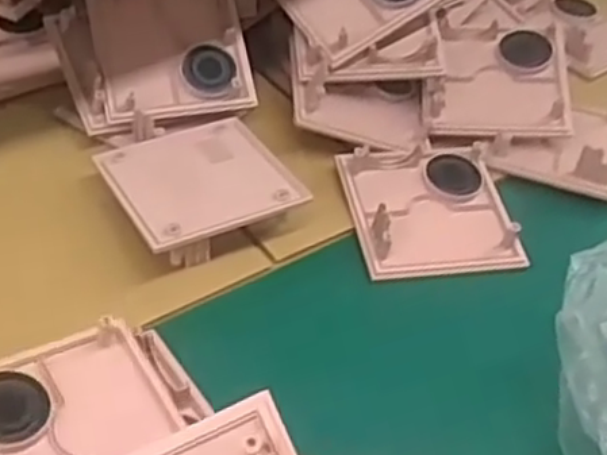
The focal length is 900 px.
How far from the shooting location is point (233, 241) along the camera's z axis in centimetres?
57.8

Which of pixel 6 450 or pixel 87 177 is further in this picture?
pixel 87 177

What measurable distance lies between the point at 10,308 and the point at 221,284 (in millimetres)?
126

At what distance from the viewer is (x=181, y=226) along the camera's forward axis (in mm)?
538

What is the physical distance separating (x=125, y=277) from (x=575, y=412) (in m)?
0.269

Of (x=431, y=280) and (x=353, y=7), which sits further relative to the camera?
(x=353, y=7)

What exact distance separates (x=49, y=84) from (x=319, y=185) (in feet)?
0.716

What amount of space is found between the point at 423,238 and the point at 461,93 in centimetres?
14.4

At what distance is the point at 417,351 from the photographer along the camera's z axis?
22.87 inches

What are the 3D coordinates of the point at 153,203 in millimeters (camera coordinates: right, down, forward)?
(-93, -15, 554)

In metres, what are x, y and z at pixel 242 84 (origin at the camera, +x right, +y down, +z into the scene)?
(-0.044, -0.103, 0.645)

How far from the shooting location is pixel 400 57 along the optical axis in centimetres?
65.8

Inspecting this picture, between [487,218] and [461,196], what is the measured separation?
25 millimetres

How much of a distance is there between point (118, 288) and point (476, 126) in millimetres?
290

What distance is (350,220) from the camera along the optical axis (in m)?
0.603

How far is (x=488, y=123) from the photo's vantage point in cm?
66.3

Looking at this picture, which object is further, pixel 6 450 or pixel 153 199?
pixel 153 199

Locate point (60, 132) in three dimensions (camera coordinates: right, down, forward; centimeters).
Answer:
(-17.4, -6.8, 63.8)

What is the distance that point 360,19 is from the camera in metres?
0.650

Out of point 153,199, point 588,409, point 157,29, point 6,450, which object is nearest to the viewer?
point 6,450

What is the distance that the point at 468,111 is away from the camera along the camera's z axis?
2.203ft

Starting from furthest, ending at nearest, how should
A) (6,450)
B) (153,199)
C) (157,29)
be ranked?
(157,29) > (153,199) > (6,450)

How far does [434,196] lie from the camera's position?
0.625 m
